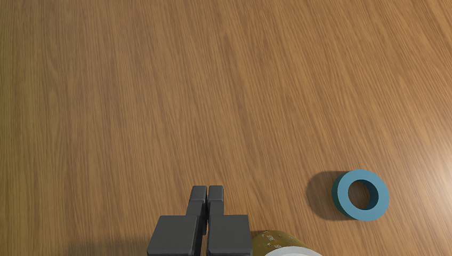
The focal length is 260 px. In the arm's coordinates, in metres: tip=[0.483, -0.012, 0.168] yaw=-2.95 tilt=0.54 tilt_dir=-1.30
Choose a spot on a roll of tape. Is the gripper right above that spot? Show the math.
Roll of tape: at (374, 190)
Spot straight below the gripper: (223, 200)
Offset right in the picture ≈ 0.166 m
Offset up in the picture ≈ 0.011 m
Picture right, in the arm's axes = (cos(yaw), sin(yaw)) = (cos(-2.95), sin(-2.95)) = (-0.982, -0.190)
Picture up, in the arm's axes = (-sin(yaw), cos(yaw)) = (0.190, -0.982)
Move = offset right · picture right + offset up · picture up = 0.166 · (-0.982, -0.190) + 0.011 · (0.190, -0.982) = (-0.161, -0.042) m
Target = tip + move = (0.483, -0.012) + (-0.161, -0.042) = (0.322, -0.054) m
Distance to move = √((-0.161)² + (-0.042)²) = 0.166 m
Lined up (within 0.02 m)? 0.166 ≥ 0.02, so no
